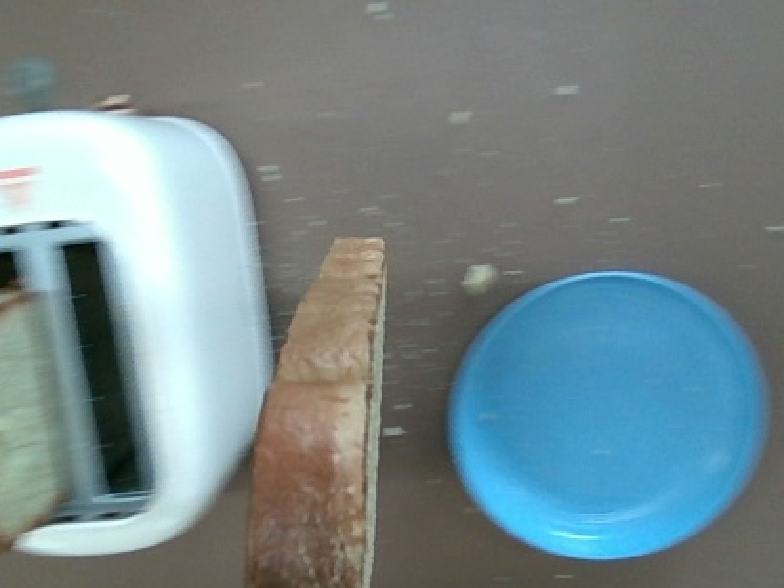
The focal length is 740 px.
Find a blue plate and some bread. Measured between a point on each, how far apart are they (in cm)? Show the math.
Blue plate: at (609, 399), depth: about 49.8 cm
Bread: at (317, 441), depth: about 12.3 cm
Difference across the image: about 18.0 cm
Depth difference = 49.8 - 12.3 = 37.5 cm
Distance = sqrt(difference across the image^2 + depth difference^2) = sqrt(18.0^2 + 37.5^2) = 41.6 cm
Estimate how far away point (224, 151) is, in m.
0.47
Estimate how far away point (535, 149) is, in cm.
47.5
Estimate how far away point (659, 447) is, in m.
0.50
